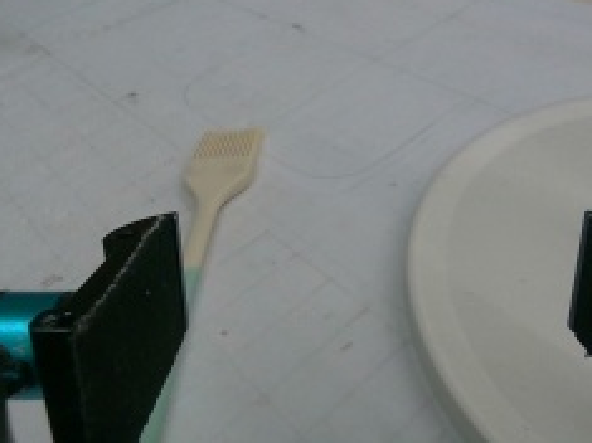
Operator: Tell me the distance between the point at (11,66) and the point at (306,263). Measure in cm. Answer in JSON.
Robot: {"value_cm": 29.6}
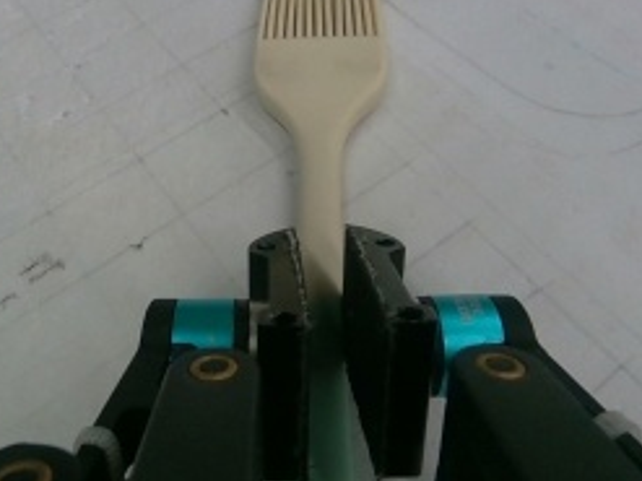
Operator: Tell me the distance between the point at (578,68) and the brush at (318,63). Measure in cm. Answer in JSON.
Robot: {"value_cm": 6.4}
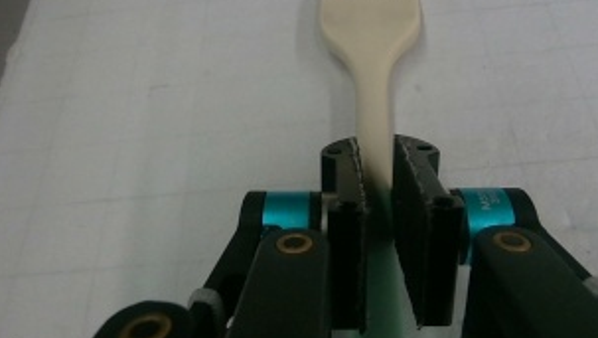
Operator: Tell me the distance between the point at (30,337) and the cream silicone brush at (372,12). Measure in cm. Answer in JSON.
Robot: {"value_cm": 13.0}
